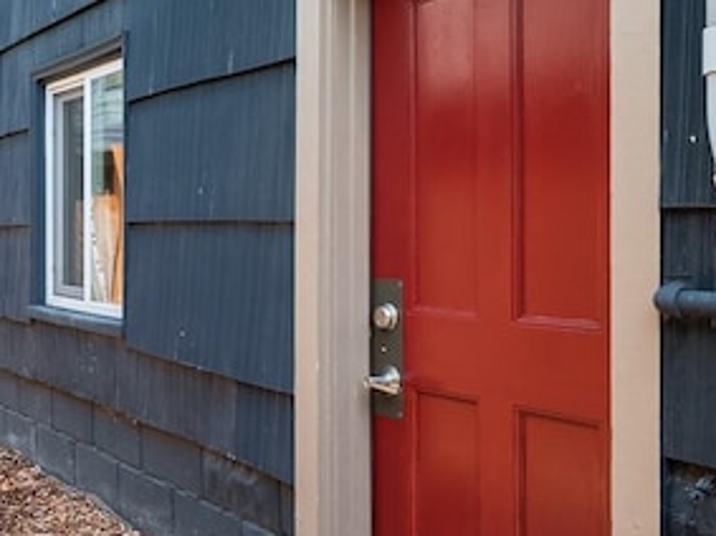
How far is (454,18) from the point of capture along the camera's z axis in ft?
8.34

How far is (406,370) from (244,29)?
3.56 ft

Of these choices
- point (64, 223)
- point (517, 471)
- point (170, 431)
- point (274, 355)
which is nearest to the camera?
point (517, 471)

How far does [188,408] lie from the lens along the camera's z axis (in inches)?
136

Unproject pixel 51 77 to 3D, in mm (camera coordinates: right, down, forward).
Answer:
(-1248, -783, 4487)

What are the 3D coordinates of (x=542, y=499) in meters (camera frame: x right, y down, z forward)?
(0.37, 0.47, 2.35)

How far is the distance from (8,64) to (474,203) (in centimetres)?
306

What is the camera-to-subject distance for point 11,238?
489 cm

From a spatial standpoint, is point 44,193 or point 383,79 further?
point 44,193

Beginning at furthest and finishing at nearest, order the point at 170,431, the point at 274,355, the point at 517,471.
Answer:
the point at 170,431, the point at 274,355, the point at 517,471

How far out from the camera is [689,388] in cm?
191

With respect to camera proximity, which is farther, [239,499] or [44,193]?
[44,193]

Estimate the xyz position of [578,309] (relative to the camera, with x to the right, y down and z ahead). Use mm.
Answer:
(421, 83, 2262)

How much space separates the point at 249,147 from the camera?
121 inches

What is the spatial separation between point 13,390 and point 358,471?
2.74m

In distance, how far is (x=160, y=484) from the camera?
3.67 metres

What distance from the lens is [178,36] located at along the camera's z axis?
3.43 meters

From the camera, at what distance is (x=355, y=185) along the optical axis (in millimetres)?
2747

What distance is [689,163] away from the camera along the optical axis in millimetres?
1902

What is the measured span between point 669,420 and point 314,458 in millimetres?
1048

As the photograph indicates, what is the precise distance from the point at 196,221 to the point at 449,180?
1054 millimetres

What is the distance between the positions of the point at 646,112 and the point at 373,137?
0.90m
